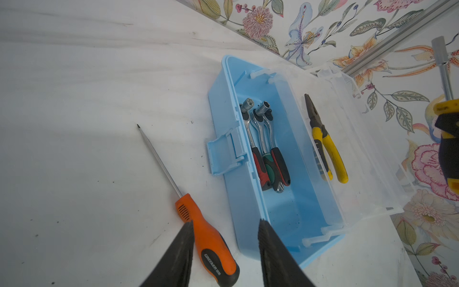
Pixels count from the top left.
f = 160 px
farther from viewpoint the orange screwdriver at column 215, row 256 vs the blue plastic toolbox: blue plastic toolbox
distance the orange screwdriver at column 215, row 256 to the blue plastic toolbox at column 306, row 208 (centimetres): 18
